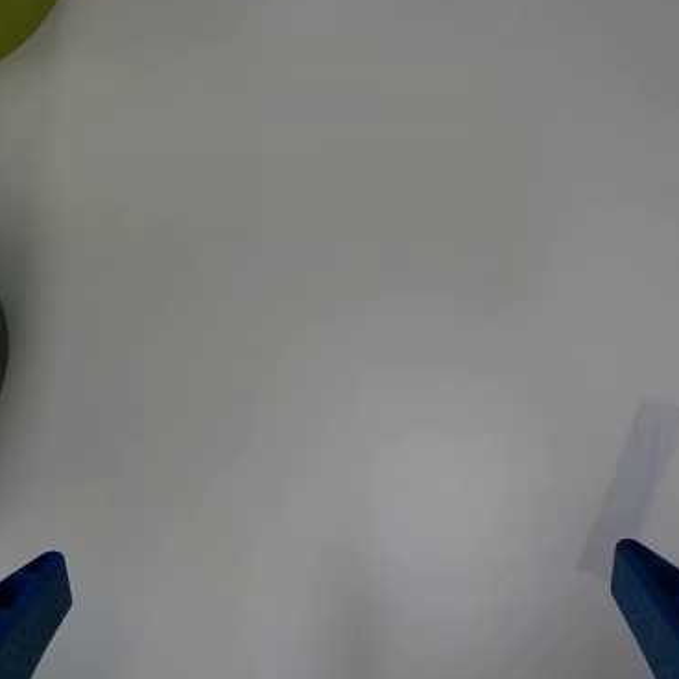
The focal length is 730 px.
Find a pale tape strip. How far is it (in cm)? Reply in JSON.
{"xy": [631, 489], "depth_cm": 31.8}
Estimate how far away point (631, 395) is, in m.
0.330
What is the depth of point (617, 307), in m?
0.341
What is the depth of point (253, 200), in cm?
39.8
